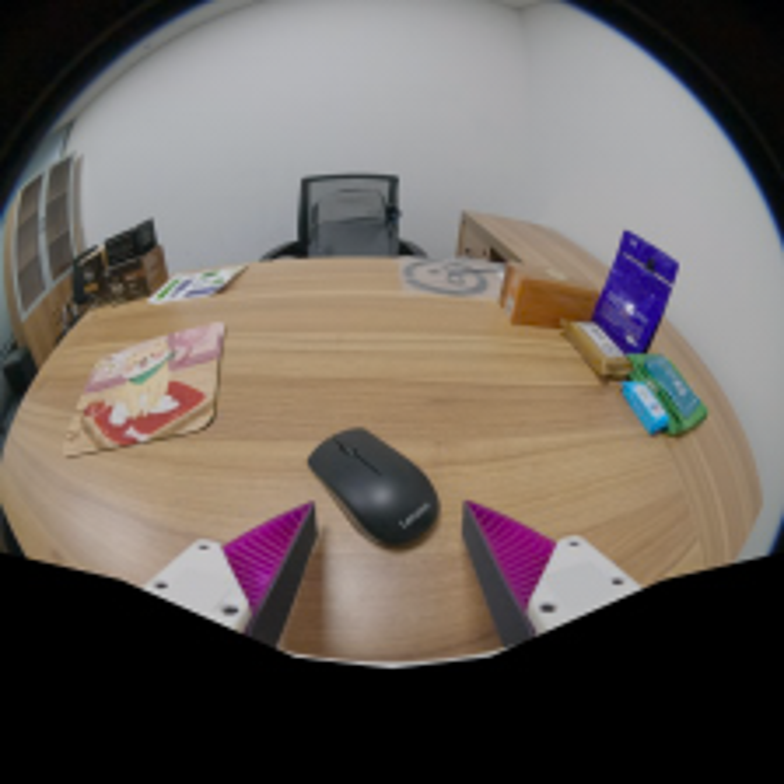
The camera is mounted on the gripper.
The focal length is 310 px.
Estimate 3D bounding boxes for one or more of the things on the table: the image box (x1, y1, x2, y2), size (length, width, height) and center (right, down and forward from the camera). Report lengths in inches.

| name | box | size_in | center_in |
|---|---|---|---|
| black computer mouse | [308, 427, 441, 546] | [3.9, 2.1, 1.3] | [-0.6, 2.7, 8.3] |

